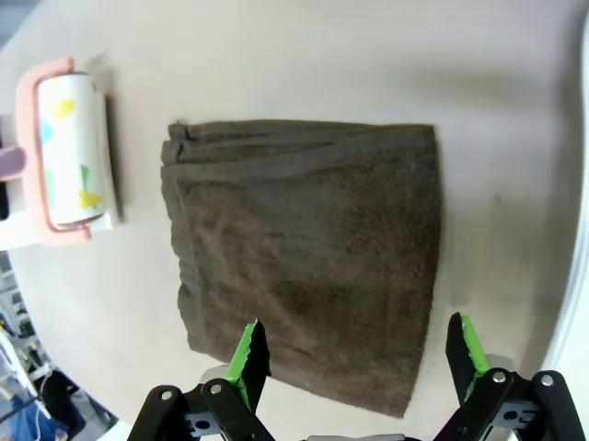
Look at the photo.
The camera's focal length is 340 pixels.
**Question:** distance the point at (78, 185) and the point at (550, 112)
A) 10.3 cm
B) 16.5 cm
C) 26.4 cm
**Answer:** C) 26.4 cm

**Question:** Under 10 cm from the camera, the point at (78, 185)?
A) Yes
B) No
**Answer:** B) No

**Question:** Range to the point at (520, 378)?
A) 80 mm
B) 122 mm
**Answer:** A) 80 mm

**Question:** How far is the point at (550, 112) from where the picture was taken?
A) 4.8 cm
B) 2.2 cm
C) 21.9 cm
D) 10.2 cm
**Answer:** D) 10.2 cm

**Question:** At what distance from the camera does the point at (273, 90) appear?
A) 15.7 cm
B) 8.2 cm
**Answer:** A) 15.7 cm

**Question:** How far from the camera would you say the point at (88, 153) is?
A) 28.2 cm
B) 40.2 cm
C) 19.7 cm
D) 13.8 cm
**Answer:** C) 19.7 cm

